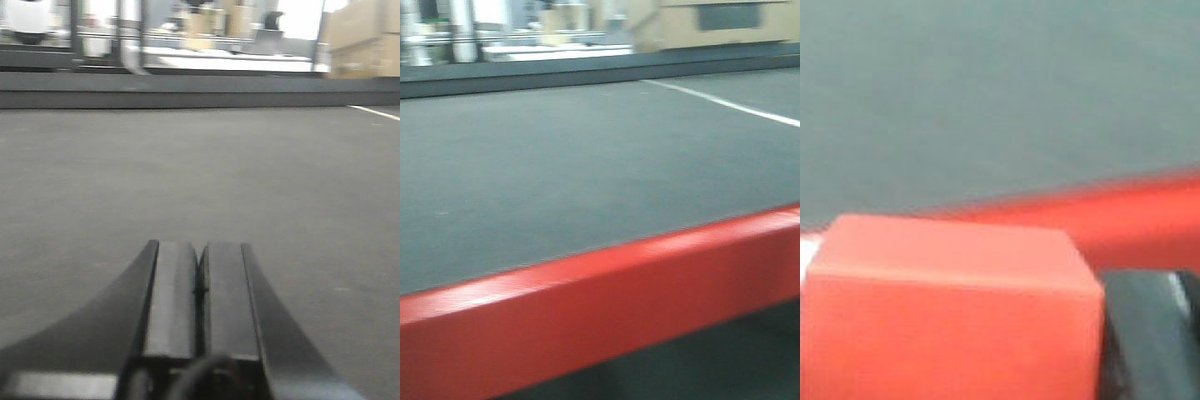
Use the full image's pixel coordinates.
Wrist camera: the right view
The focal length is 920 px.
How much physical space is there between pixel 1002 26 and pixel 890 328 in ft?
1.678

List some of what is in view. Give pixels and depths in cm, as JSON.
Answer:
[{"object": "magnetic block", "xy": [948, 378], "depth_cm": 10.0}]

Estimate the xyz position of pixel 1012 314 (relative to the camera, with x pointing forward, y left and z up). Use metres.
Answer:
(0.101, -0.001, -0.012)

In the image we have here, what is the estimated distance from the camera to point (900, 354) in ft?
0.325

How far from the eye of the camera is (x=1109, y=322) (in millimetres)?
103

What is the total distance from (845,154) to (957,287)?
1.345 ft

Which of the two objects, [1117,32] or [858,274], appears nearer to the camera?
[858,274]

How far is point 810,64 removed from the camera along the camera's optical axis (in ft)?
1.838

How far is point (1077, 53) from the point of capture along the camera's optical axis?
1.884 ft

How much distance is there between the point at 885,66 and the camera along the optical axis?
560mm

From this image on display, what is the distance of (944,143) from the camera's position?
0.509 m

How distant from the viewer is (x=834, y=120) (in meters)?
0.522

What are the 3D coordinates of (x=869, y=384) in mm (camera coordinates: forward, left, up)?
(99, 14, -19)

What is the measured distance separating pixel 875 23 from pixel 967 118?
0.118 meters

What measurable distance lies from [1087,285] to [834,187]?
1.280 ft

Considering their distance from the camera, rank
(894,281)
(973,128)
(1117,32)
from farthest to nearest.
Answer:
(1117,32)
(973,128)
(894,281)

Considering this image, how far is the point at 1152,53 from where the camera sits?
57.5 cm

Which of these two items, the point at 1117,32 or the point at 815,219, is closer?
the point at 815,219
